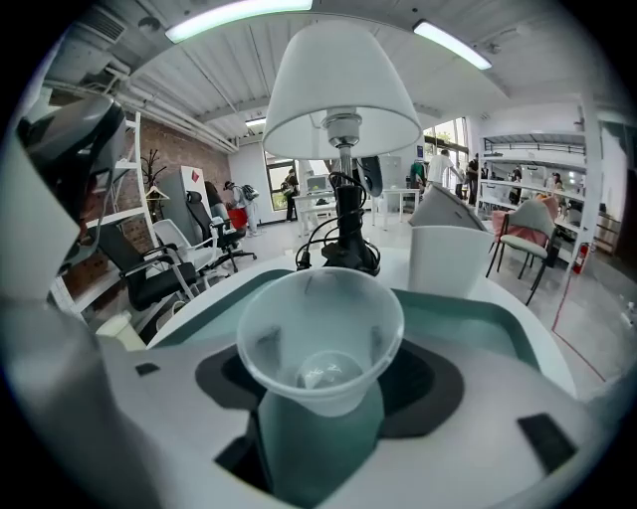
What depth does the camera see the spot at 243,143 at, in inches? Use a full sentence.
The camera is separated from the spot at 243,143 by 146.6 in.
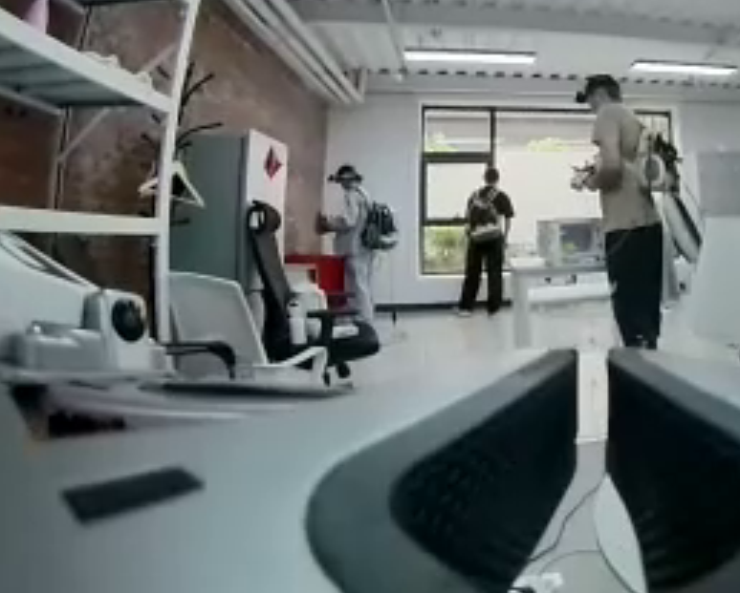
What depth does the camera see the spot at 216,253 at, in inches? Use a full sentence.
The camera is separated from the spot at 216,253 by 102.0 in.
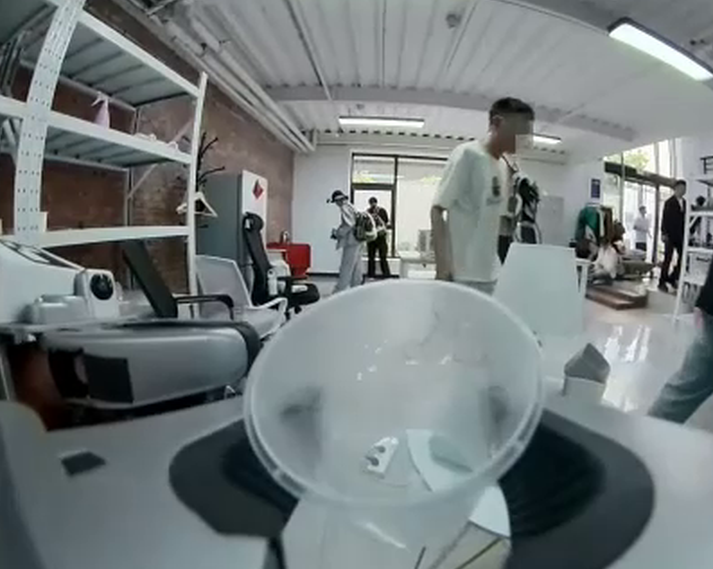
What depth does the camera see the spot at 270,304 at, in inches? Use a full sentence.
The camera is separated from the spot at 270,304 by 72.4 in.
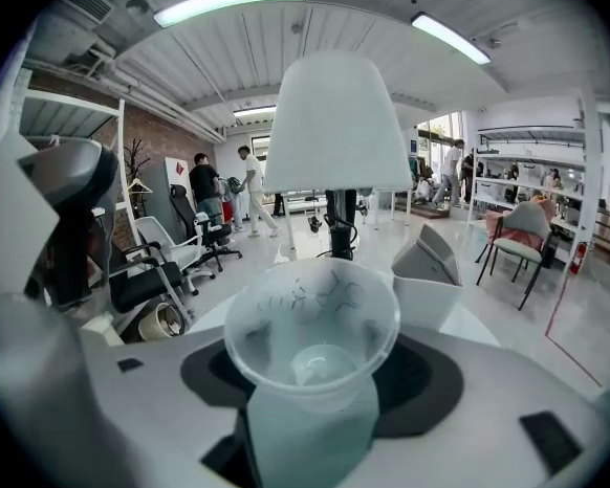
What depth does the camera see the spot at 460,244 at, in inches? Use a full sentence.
The camera is separated from the spot at 460,244 by 71.5 in.
